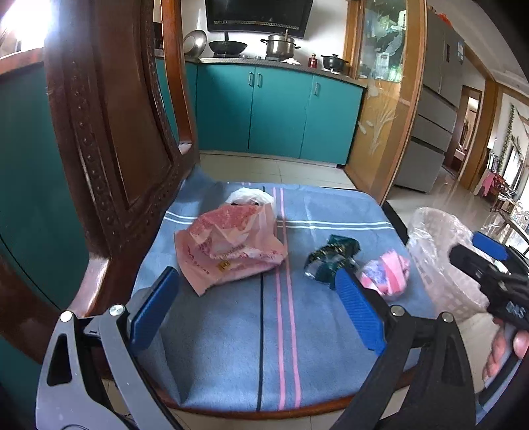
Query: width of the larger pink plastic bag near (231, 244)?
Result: 8.7 centimetres
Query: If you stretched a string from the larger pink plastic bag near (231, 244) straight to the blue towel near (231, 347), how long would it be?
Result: 11.3 centimetres
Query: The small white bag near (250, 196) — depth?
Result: 29.0 centimetres
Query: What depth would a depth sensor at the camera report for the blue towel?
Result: 17.3 centimetres
